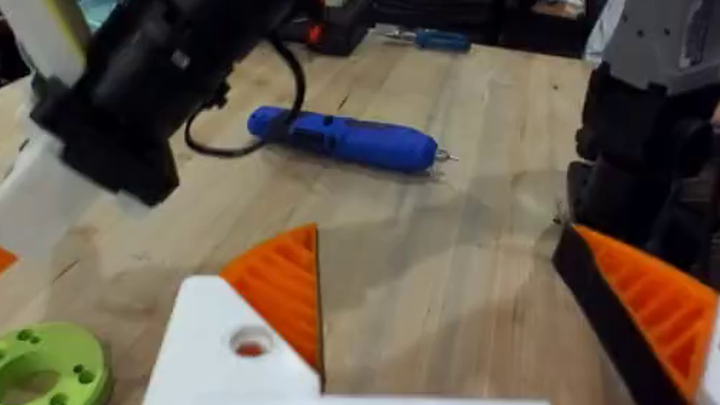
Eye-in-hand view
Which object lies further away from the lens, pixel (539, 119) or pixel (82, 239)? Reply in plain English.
Ranking pixel (539, 119) and pixel (82, 239) by depth, the farther comes out as pixel (539, 119).

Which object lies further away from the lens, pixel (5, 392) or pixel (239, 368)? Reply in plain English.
Ranking pixel (5, 392) and pixel (239, 368) by depth, the farther comes out as pixel (5, 392).

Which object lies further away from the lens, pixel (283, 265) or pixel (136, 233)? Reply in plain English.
Ranking pixel (283, 265) and pixel (136, 233) by depth, the farther comes out as pixel (136, 233).

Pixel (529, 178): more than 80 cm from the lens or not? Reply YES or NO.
NO.

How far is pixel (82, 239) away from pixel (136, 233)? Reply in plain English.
The distance from pixel (82, 239) to pixel (136, 233) is 4.3 cm.

